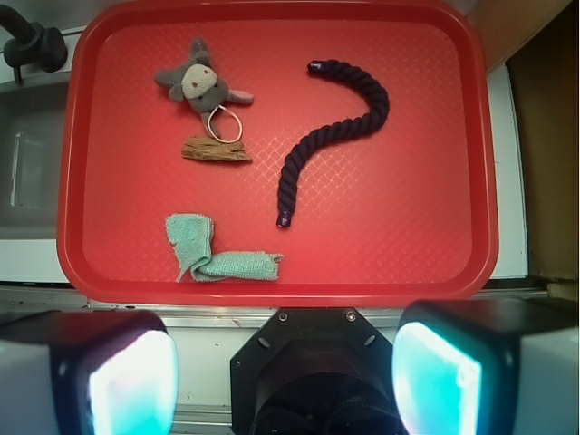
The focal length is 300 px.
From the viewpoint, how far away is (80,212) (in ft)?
0.959

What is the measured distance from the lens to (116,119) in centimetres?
30.1

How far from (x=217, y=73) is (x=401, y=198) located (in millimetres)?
224

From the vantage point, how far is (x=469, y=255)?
28.3 centimetres

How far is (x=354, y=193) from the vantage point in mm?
289

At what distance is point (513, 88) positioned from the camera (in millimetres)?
299

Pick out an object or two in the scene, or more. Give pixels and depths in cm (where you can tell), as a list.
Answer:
- red plastic tray (409, 236): 28.6 cm
- small grey plush mouse toy (202, 85): 26.5 cm
- dark navy twisted rope (333, 131)
- crumpled pale light-blue terry cloth (195, 241): 26.5 cm

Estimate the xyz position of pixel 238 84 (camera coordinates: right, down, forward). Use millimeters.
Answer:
(-37, -139, 300)

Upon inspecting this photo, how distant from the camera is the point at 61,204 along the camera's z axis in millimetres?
283

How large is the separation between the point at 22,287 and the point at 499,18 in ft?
1.842

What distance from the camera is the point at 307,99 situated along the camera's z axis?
11.70 inches

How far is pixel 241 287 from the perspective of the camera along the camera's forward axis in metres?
0.279

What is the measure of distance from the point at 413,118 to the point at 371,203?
9.8 cm

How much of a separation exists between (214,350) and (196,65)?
0.266 metres

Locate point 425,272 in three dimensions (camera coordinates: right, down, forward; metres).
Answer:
(0.144, 0.049, 0.283)
